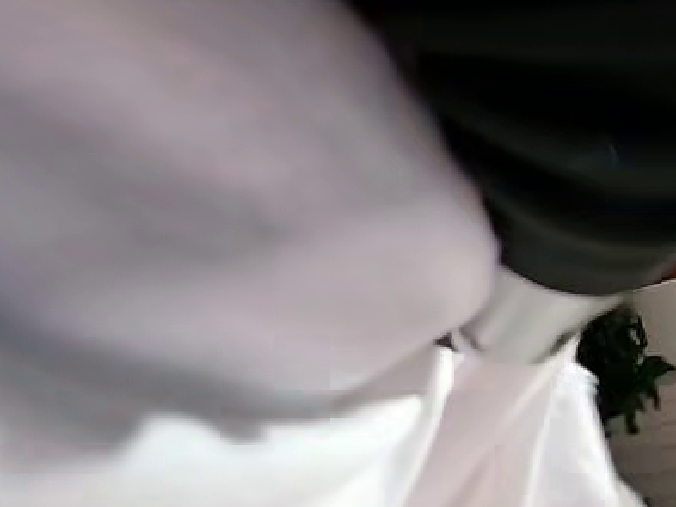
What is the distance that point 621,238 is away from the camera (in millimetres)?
84

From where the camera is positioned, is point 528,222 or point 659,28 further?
point 528,222

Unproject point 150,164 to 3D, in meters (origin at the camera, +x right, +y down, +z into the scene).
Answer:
(-0.028, -0.013, 0.083)

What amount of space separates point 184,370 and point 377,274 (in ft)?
0.126

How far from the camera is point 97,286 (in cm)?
8.5

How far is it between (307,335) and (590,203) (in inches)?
1.92

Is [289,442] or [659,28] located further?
[289,442]

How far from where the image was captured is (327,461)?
0.350ft

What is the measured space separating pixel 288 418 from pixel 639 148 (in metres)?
0.071

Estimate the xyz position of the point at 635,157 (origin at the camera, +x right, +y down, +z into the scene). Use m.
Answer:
(0.036, -0.011, 0.072)

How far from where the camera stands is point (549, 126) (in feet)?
0.248

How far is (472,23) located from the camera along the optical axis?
0.231 feet

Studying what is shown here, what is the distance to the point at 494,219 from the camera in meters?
0.103

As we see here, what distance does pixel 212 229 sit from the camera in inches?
3.44

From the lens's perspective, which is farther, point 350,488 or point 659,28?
point 350,488

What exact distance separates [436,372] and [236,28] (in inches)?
3.14

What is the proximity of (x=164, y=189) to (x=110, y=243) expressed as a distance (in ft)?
0.040

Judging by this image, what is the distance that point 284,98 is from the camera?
3.39 inches

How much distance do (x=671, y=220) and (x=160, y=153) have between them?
7.2 cm

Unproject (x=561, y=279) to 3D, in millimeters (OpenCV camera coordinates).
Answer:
(40, 5, 102)

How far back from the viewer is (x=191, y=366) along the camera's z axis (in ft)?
0.302
